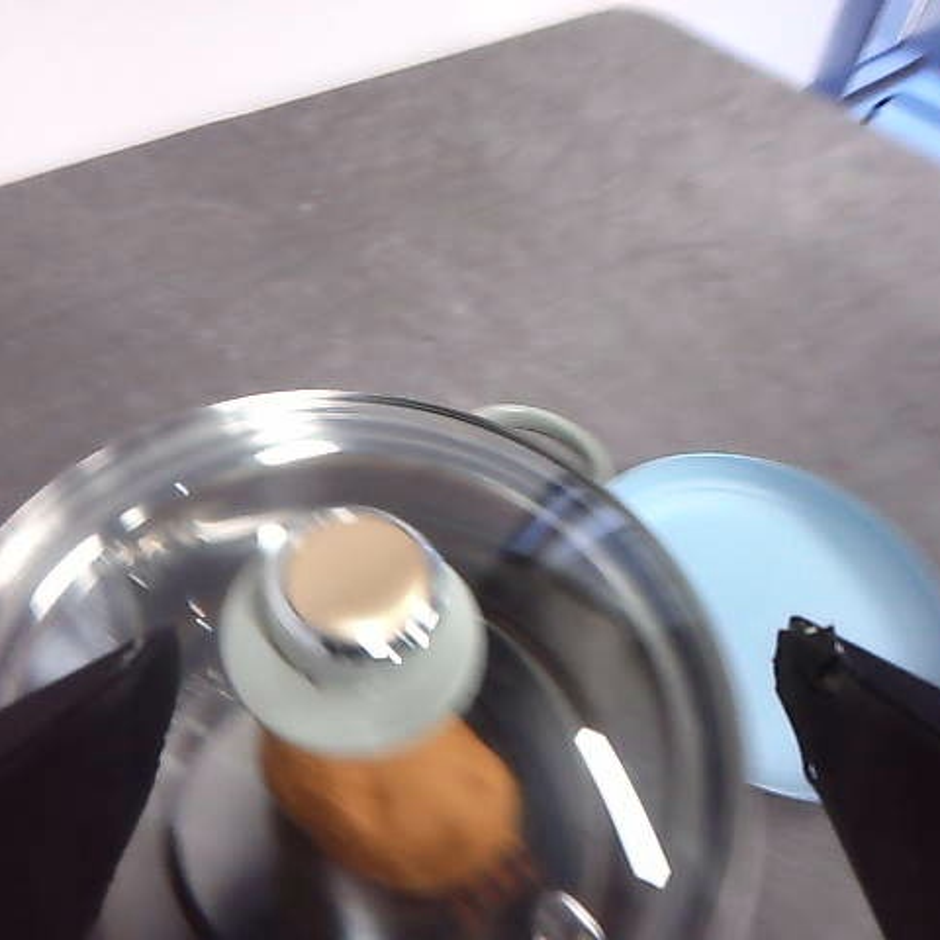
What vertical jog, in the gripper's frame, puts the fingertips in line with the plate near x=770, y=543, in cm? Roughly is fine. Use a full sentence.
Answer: In the tool frame, the vertical correction needed to align with the plate near x=770, y=543 is 14 centimeters down.
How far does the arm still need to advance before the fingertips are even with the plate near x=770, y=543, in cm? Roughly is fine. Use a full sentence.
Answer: The along-axis distance from the fingertips to the plate near x=770, y=543 works out to 35 centimeters.
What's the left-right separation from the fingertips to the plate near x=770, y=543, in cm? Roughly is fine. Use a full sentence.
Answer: Relative to the jaws, the side-to-side position of the plate near x=770, y=543 is 16 centimeters right.
